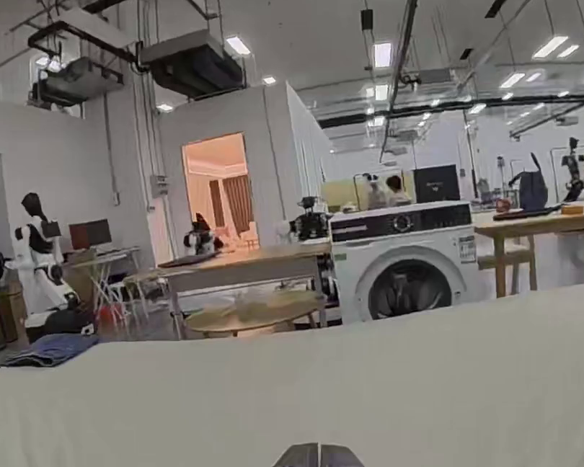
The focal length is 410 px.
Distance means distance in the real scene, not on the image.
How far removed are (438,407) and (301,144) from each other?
271.25 inches

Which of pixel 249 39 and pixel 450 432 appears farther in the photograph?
pixel 249 39

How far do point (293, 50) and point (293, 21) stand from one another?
2.945ft

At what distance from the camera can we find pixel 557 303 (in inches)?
36.54

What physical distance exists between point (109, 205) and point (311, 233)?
4.580 metres

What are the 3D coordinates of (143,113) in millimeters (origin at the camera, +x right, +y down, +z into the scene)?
(-2513, -2056, 6536)

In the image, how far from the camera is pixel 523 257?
7.891ft

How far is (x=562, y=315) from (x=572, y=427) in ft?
1.658

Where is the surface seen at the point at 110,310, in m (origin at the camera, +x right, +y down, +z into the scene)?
(-2.146, 0.867, 4.486)

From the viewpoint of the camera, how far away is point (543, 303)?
95.1 centimetres

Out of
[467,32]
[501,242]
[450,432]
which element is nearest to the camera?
[450,432]

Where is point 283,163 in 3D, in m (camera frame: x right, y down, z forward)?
(-0.142, -1.162, 6.716)

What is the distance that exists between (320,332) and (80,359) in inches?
29.36

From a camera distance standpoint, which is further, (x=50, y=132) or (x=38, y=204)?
(x=50, y=132)

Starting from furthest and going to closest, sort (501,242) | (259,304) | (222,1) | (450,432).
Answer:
(222,1) → (259,304) → (501,242) → (450,432)

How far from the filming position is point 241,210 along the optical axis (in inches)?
283.56

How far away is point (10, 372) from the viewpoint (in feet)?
3.384

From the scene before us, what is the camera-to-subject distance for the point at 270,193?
6775mm

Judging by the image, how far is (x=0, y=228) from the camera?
14.766 ft

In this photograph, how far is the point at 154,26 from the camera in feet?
21.056

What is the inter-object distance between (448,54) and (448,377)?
9.925m

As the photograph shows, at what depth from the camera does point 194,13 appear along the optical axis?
747.6cm

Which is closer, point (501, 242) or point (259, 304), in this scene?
point (501, 242)
